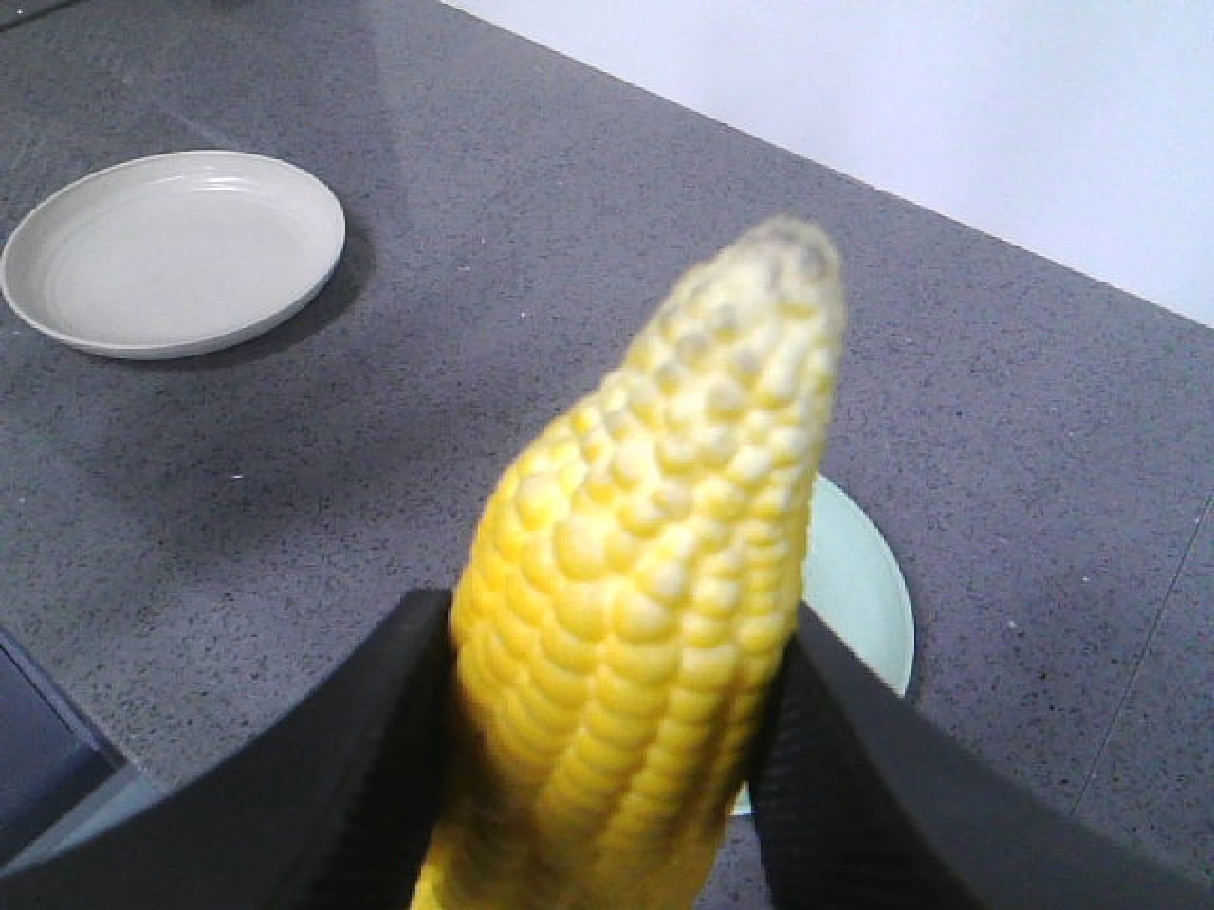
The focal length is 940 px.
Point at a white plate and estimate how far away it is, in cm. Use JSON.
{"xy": [179, 254], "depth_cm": 60.0}
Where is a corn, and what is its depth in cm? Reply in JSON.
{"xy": [630, 588], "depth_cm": 9.3}
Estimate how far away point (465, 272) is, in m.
0.61
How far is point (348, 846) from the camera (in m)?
0.07
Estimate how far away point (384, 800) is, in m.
0.07
